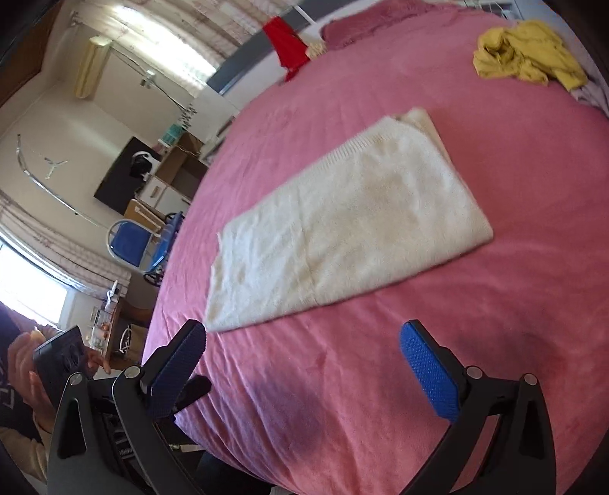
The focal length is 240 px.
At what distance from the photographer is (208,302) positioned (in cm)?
43.2

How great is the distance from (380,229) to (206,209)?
0.690 metres

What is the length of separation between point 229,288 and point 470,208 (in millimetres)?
378

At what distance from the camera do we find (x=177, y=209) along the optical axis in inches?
70.74

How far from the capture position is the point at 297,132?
0.589m

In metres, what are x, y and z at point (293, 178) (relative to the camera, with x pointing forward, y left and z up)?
(0.395, 0.019, 0.119)

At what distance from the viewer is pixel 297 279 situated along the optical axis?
302 mm

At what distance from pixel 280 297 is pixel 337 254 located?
0.097 m

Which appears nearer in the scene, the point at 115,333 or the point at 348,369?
the point at 348,369

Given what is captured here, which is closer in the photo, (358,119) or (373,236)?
(373,236)

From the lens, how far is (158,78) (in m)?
1.439

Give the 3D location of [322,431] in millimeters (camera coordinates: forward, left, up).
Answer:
(193, -20, -196)

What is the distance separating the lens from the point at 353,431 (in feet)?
0.575

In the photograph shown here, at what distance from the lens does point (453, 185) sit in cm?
21.2

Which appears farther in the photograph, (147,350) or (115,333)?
(115,333)

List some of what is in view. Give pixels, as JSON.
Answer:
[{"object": "crumpled yellow garment", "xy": [527, 56]}]

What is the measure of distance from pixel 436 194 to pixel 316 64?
118.6 cm

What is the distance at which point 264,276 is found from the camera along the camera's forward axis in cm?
34.4
